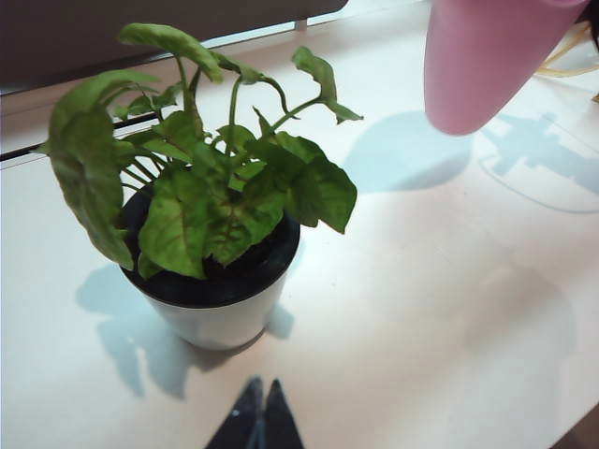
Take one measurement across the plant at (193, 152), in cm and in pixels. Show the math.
True size: about 14.1 cm
Endpoints: (44, 144), (330, 161)
Apparent size = sqrt((330 - 44)^2 + (161 - 144)^2) = 287 px
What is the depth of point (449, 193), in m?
0.540
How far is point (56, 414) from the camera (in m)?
0.343
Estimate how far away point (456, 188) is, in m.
0.547
